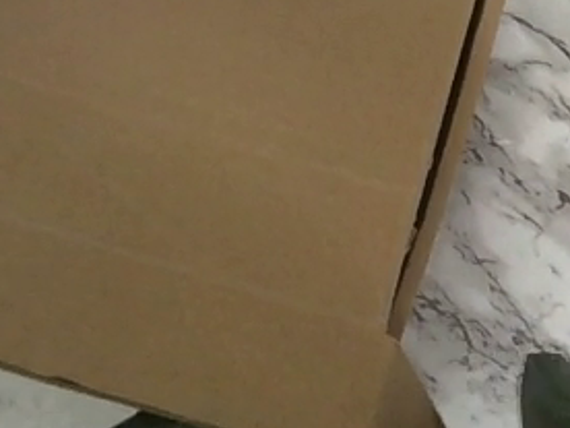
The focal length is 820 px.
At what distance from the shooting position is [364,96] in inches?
6.93

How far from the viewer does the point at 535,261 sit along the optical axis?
0.756 ft

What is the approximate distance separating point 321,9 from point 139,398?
0.102m

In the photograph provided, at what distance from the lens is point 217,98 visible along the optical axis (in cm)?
17.0

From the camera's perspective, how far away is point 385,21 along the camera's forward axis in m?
0.189

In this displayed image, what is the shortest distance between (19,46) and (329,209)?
0.069 metres

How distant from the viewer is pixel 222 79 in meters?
0.173

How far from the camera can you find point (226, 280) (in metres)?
0.143

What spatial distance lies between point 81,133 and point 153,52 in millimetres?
26

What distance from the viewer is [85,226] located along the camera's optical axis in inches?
5.73

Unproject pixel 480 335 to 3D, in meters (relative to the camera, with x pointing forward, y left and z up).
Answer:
(0.228, -0.056, -0.035)

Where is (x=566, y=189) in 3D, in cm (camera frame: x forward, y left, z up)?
(23.4, -8.4, 0.8)

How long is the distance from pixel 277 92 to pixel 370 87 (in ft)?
0.067

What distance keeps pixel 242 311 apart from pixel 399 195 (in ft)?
0.139

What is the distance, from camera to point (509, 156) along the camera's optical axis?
23.7 centimetres

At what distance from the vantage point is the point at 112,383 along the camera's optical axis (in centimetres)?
12.8

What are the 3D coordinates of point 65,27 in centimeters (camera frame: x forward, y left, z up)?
(17.6, 4.4, 3.7)

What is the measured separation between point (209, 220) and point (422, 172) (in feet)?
0.149
